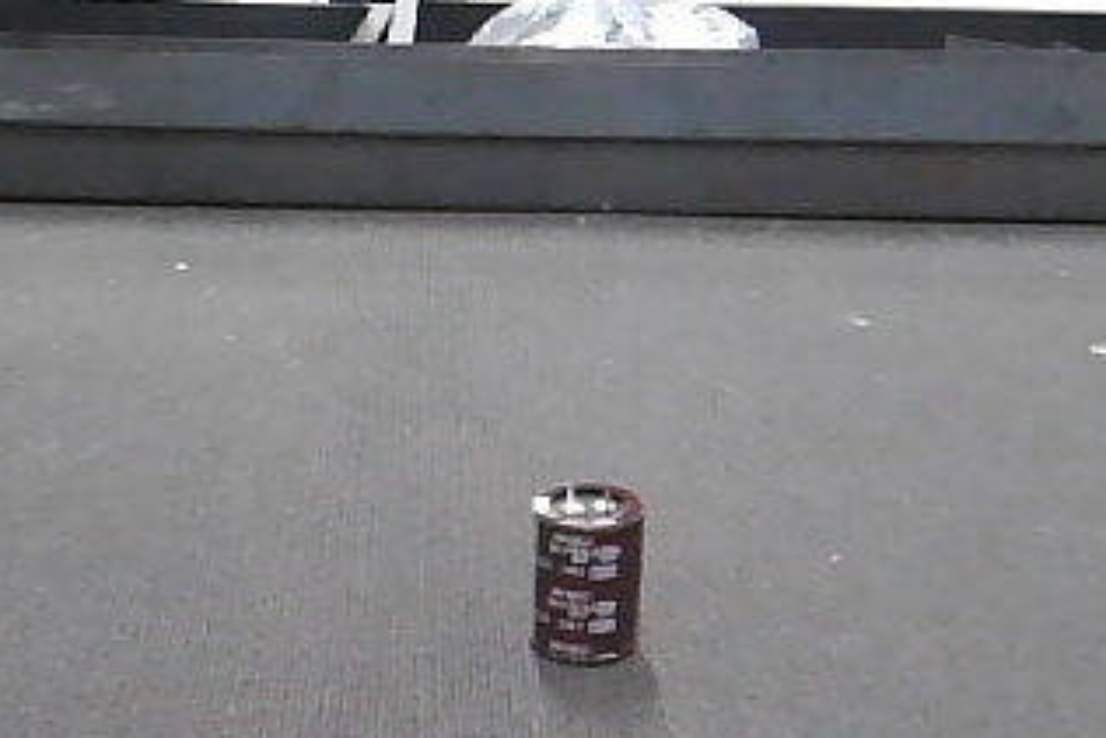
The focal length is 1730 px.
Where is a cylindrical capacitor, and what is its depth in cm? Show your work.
Pixel: (582, 522)
Edges: (588, 484), (588, 662)
Size in pixels = 662 - 484 = 178 px
Actual size: about 4.8 cm
Depth = focal length * actual size / size in pixels = 1730 * 4.8 / 178 = 46.7 cm
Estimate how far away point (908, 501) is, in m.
0.564
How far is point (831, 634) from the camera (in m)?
0.480
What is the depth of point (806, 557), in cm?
52.4
